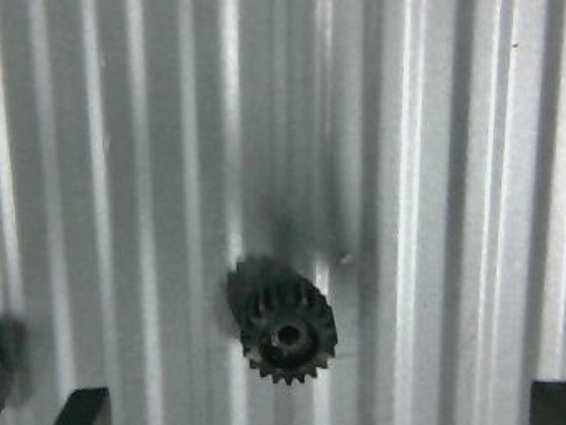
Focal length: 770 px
The small black bearing gear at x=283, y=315 is where the ribbed metal tray at x=416, y=20 has to end up. Which way does it move, left or right?
=> left
Tell me whether the ribbed metal tray at x=416, y=20 needs to go down or up in the image to reach the small black bearing gear.
=> down
Would 4 centimetres of travel straight ahead put the fingertips short of the ribbed metal tray at x=416, y=20? Return a boolean.
=> False
